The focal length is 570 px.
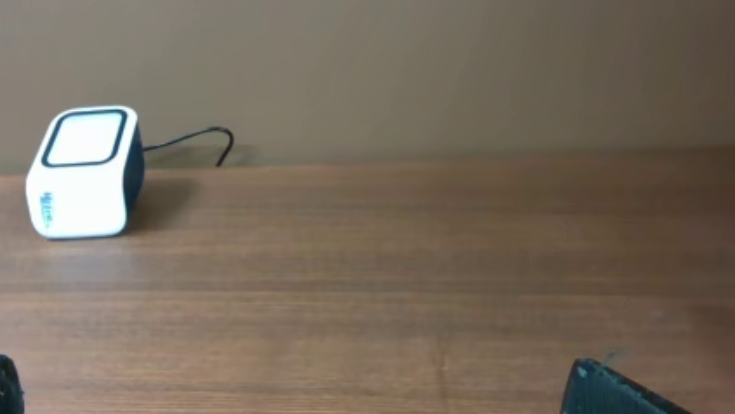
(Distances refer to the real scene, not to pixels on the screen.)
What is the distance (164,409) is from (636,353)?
28.9 cm

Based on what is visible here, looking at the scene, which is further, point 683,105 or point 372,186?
point 683,105

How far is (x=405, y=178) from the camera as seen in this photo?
59.5cm

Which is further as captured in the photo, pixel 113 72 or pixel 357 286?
pixel 113 72

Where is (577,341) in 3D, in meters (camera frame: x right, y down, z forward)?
(0.131, 0.085, 0.383)

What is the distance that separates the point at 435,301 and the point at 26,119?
505 mm

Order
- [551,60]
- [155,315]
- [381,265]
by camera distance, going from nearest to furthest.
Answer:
1. [155,315]
2. [381,265]
3. [551,60]

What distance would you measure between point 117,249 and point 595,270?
389mm

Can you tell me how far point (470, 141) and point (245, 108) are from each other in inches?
10.04

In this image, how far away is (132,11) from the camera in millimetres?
556

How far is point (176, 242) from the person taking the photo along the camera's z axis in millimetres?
482

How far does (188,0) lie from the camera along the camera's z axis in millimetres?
556

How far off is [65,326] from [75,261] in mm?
86

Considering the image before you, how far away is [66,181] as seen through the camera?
46.7 cm

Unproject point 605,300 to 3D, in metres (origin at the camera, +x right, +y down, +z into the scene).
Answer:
(0.164, 0.064, 0.421)

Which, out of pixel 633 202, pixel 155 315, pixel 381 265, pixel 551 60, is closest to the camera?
pixel 155 315

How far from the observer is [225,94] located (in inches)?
23.87

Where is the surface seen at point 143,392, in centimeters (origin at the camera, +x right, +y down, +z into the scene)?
(-13.7, 11.3, 33.4)

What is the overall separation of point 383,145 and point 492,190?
0.461 ft

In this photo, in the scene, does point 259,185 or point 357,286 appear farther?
point 259,185

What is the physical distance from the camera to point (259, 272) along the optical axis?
444mm

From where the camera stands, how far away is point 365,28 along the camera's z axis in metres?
0.58

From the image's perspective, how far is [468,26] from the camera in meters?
0.59
